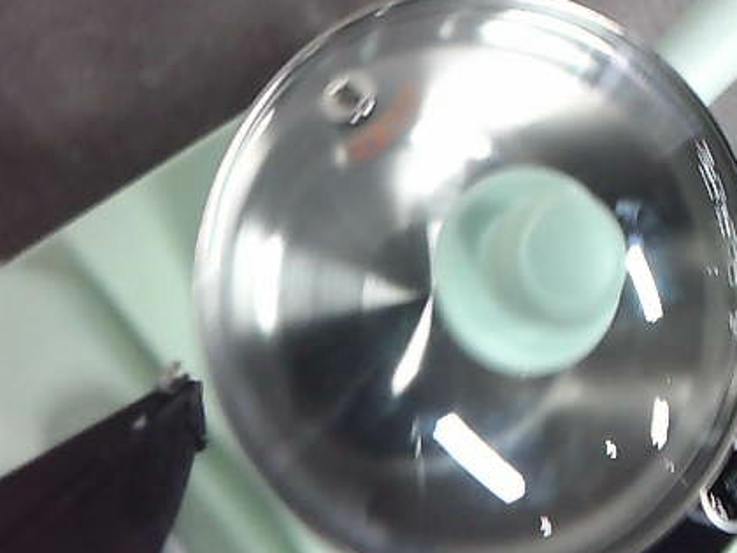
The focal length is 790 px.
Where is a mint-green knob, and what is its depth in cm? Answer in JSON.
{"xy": [529, 257], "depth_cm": 17.2}
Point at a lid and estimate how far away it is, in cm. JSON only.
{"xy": [481, 258], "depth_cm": 18.5}
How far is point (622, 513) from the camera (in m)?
0.214
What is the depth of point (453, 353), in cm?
20.5
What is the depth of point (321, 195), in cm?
20.1
